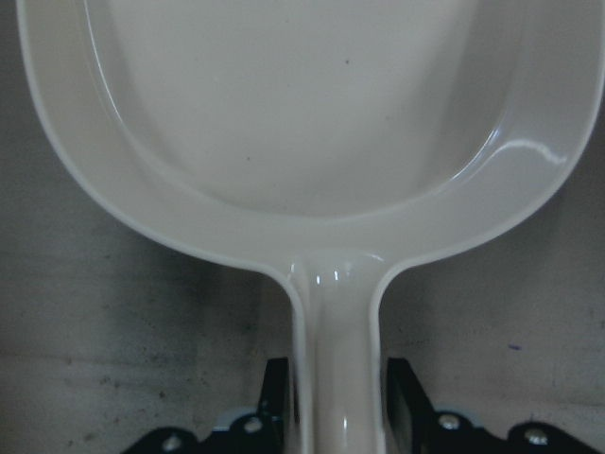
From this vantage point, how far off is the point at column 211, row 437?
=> 4.4 inches.
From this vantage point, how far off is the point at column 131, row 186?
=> 7.0 inches.
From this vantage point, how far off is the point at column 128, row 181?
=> 7.0 inches.
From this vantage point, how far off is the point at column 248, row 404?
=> 8.9 inches.
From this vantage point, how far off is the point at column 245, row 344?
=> 8.7 inches.
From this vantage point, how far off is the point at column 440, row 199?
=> 8.2 inches.
